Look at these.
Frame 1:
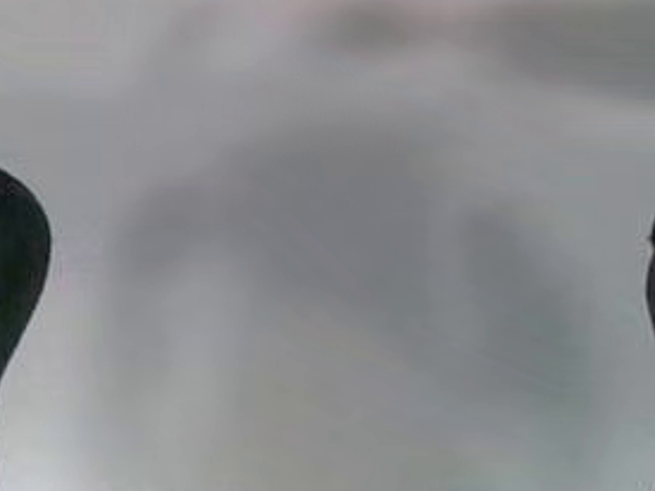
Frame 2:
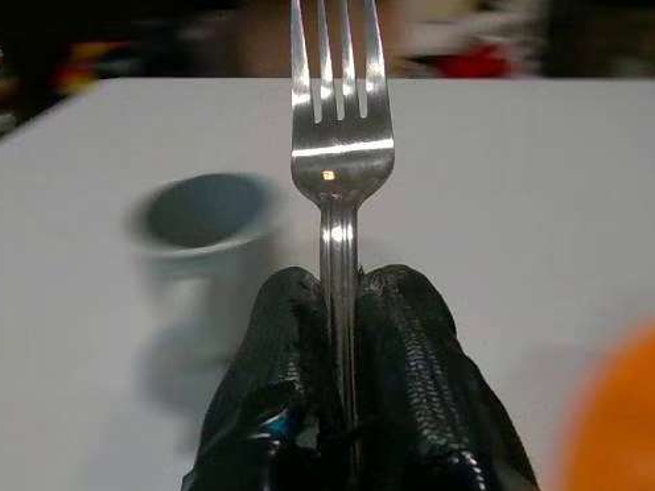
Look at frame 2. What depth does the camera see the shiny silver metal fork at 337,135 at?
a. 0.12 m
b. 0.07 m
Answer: a.
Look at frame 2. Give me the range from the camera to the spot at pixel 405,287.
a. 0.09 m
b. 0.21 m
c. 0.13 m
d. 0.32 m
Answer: a.
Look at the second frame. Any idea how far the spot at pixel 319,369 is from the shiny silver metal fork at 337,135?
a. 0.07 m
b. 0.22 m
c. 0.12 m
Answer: a.
